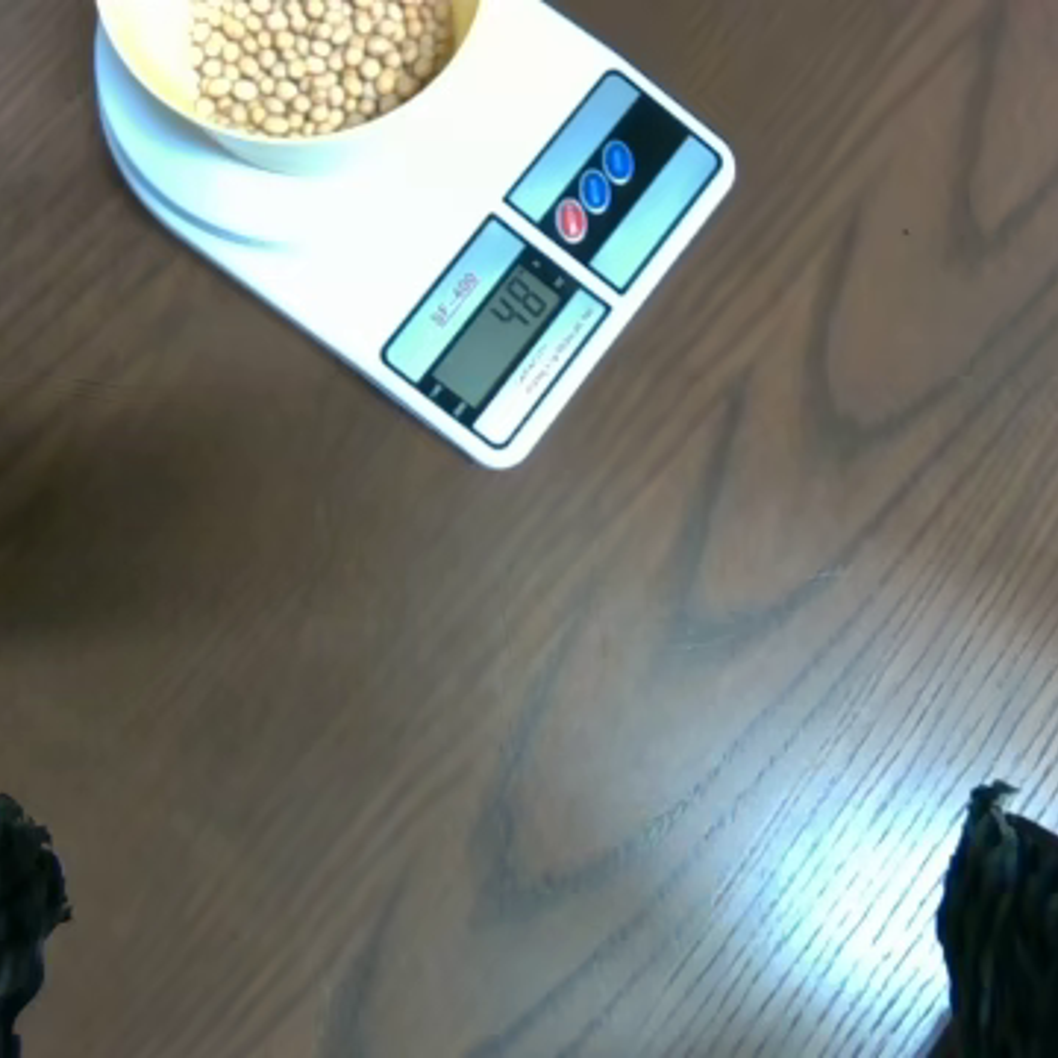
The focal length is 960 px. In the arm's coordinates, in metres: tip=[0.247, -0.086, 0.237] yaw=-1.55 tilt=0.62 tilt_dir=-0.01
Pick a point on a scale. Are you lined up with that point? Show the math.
Scale: pixel (462, 260)
Spot straight below the gripper: (490, 742)
Error right in the picture ≈ -0.011 m
Error up in the picture ≈ 0.169 m
Picture right, in the arm's axes = (cos(yaw), sin(yaw)) = (cos(-1.55), sin(-1.55)) = (0.021, -1.000)
Picture up, in the arm's axes = (-sin(yaw), cos(yaw)) = (1.000, 0.021)
Move = error right × picture right + error up × picture up = -0.011 × (0.021, -1.000) + 0.169 × (1.000, 0.021) = (0.169, 0.015) m
Target = tip + move = (0.247, -0.086) + (0.169, 0.015) = (0.416, -0.071) m
Length of the move = √(0.169² + 0.015²) = 0.170 m
Lined up (within 0.02 m)? 0.170 ≥ 0.02, so no
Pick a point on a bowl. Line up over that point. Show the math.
Bowl: pixel (333, 148)
Spot straight below the gripper: (490, 742)
Error right in the picture ≈ -0.049 m
Error up in the picture ≈ 0.178 m
Picture right, in the arm's axes = (cos(yaw), sin(yaw)) = (cos(-1.55), sin(-1.55)) = (0.021, -1.000)
Picture up, in the arm's axes = (-sin(yaw), cos(yaw)) = (1.000, 0.021)
Move = error right × picture right + error up × picture up = -0.049 × (0.021, -1.000) + 0.178 × (1.000, 0.021) = (0.177, 0.053) m
Target = tip + move = (0.247, -0.086) + (0.177, 0.053) = (0.424, -0.033) m
Length of the move = √(0.177² + 0.053²) = 0.185 m
Lined up already (within 0.02 m)? 0.185 ≥ 0.02, so no
